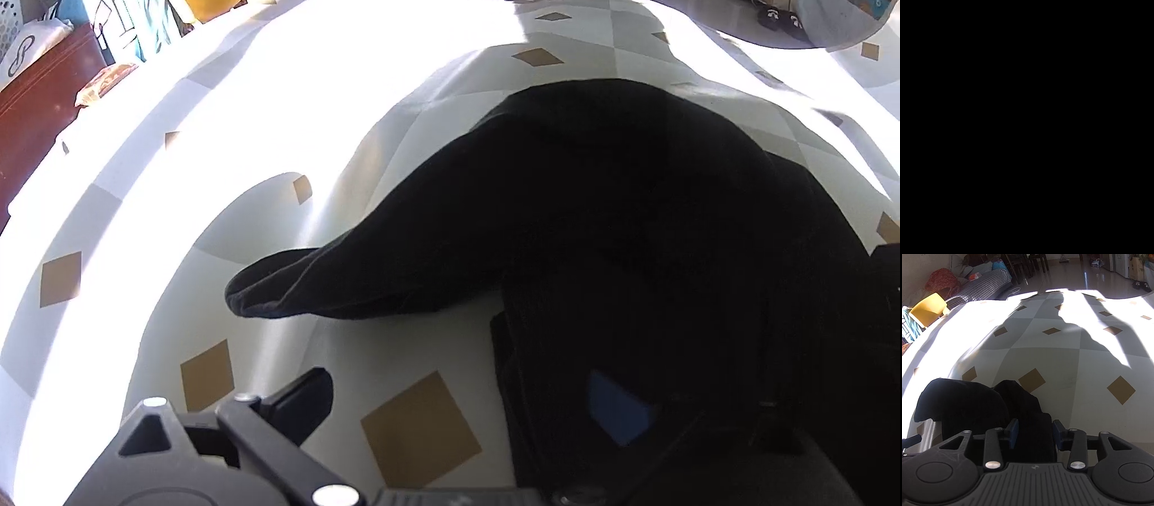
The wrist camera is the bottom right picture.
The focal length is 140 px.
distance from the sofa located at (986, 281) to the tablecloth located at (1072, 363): 1.57 m
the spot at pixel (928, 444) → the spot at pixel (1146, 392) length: 0.48 m
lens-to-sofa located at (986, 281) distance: 1.29 m
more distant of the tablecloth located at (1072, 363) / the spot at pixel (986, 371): The spot at pixel (986, 371)
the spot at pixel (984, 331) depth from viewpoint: 0.54 m
